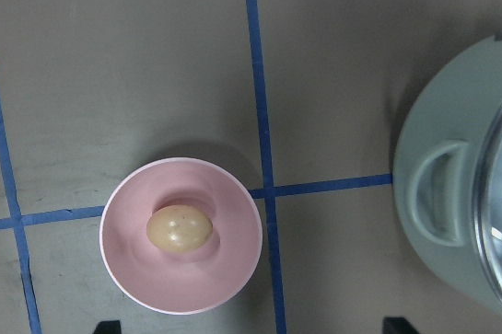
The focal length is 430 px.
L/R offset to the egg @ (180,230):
left 4.2 centimeters
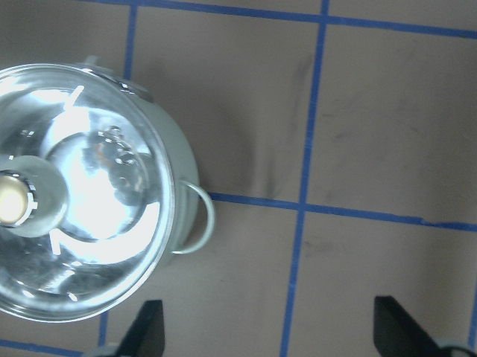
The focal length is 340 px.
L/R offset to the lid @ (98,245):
left 17.2 centimeters
